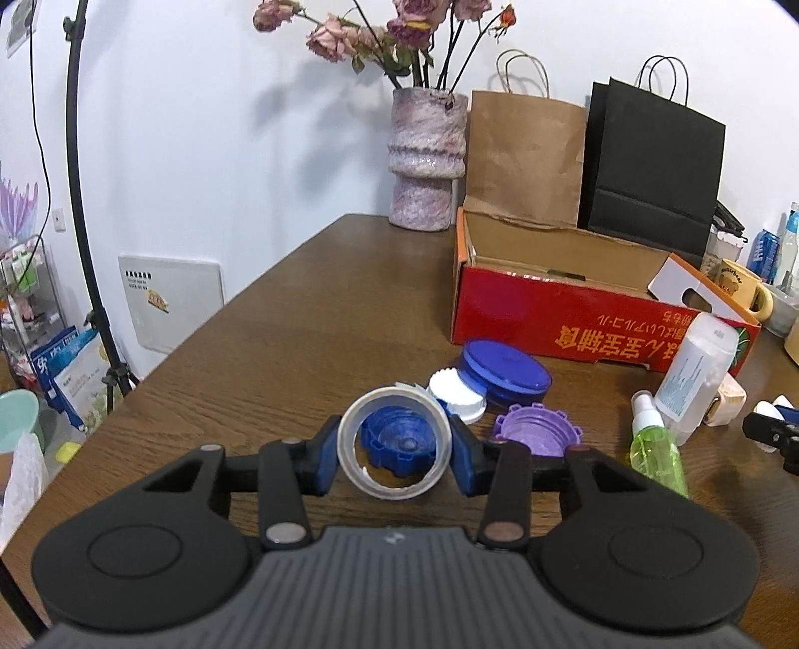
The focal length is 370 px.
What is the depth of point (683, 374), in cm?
19.3
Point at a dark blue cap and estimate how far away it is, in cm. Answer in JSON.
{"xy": [398, 440], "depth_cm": 16.7}
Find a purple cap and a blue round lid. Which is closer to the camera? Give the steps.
Purple cap: pixel (542, 429), depth ≈ 19.8 cm
Blue round lid: pixel (498, 370), depth ≈ 22.9 cm
Compare the depths: 19.8 < 22.9
Closer: purple cap
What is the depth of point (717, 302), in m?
0.314
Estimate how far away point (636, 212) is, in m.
0.506
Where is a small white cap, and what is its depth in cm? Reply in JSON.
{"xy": [644, 413], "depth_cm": 20.2}
